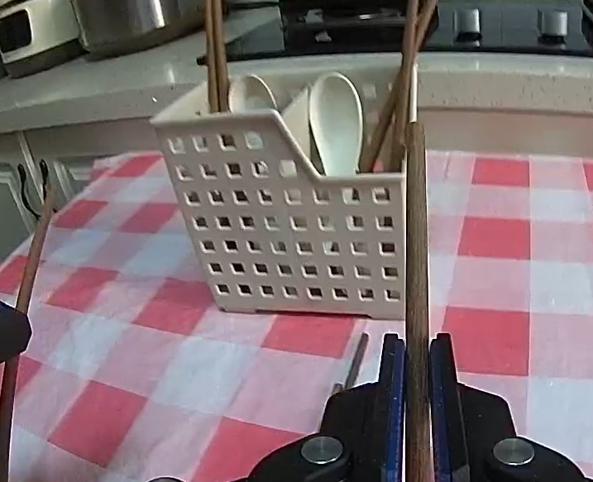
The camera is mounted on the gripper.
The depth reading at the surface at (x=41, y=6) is 91 centimeters.
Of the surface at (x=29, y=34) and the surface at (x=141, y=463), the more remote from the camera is the surface at (x=29, y=34).
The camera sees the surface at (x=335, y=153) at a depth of 32 centimeters.
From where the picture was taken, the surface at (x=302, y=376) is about 31 centimeters away.
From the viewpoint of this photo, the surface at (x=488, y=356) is 28 centimeters away.
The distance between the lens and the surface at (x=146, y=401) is 31 centimeters.
